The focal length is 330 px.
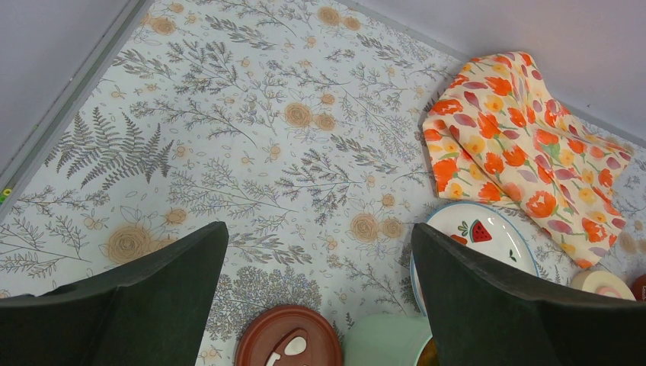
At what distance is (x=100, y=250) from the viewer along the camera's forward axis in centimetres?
34.3

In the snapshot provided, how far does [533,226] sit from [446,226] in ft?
0.567

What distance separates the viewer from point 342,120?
1.582 feet

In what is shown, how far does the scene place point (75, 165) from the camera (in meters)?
0.362

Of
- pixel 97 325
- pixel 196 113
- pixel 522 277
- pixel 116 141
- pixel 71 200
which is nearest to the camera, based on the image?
pixel 97 325

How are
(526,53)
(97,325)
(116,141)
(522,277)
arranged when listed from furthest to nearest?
(526,53)
(116,141)
(522,277)
(97,325)

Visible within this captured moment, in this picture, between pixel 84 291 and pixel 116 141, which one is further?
pixel 116 141

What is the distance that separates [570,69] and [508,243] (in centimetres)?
36.9

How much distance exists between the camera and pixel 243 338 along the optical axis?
1.121 ft

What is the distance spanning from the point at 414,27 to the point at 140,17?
1.461ft

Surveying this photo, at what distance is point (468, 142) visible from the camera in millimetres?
495

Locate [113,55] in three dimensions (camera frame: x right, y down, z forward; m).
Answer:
(-0.272, -0.169, 0.416)

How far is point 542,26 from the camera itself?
0.539 m

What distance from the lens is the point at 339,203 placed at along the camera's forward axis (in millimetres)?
438

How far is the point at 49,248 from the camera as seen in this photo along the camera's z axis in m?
0.331

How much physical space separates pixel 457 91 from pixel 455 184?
146 mm

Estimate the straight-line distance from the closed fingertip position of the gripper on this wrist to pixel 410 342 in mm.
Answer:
172

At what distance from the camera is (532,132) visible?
50.1 centimetres

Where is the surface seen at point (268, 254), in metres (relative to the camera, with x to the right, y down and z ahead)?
(-0.067, 0.081, 0.391)

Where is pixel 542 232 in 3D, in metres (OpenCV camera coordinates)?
(0.351, 0.073, 0.522)

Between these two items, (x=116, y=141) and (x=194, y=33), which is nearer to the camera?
(x=116, y=141)

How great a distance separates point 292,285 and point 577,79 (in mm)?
647

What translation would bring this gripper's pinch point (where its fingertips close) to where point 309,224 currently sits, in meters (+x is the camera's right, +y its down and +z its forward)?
(-0.017, 0.029, 0.268)

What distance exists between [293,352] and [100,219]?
0.253 m

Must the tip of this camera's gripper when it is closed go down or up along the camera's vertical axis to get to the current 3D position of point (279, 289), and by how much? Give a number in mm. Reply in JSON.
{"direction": "down", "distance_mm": 101}

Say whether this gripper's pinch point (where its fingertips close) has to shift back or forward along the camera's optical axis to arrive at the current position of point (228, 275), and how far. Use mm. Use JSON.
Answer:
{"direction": "forward", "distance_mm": 222}

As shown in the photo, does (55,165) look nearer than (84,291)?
No
